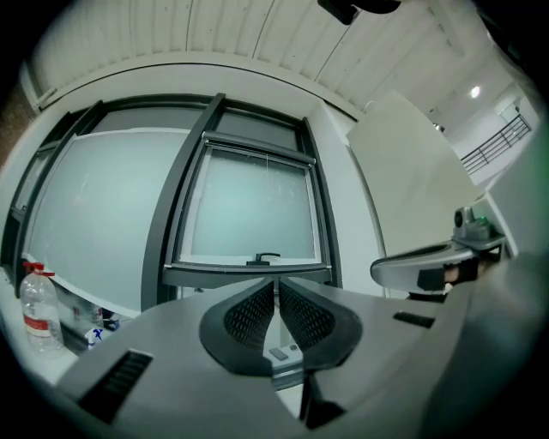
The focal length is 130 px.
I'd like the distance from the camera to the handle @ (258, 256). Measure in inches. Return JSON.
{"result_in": 24.9}
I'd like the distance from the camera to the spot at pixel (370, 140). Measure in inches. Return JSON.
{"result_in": 21.1}
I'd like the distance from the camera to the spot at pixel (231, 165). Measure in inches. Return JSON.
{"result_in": 31.4}
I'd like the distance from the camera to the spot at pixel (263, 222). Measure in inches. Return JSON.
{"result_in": 29.2}
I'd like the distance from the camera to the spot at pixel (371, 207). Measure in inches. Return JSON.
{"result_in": 22.2}
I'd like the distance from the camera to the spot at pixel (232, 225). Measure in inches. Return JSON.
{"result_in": 26.5}
